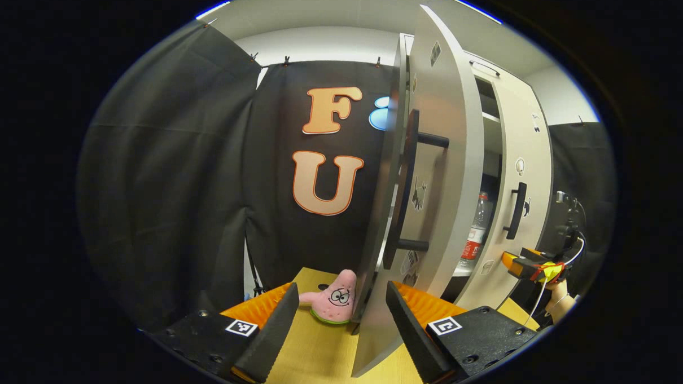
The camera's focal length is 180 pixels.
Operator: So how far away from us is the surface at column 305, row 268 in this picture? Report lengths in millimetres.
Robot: 836
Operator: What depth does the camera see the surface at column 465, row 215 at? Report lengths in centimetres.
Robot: 10.0
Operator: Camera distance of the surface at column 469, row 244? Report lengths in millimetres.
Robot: 344
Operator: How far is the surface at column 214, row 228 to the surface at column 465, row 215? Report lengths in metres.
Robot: 0.809
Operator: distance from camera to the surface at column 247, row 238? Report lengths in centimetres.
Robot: 75.7
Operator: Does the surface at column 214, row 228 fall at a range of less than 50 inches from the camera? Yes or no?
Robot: Yes
